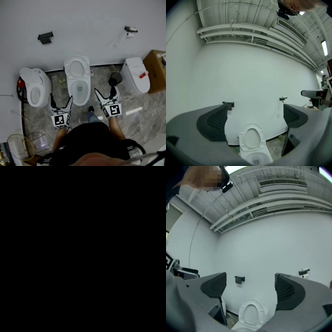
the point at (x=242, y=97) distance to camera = 0.861 metres
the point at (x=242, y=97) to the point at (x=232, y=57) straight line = 0.873 metres
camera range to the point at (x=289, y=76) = 1.127 metres
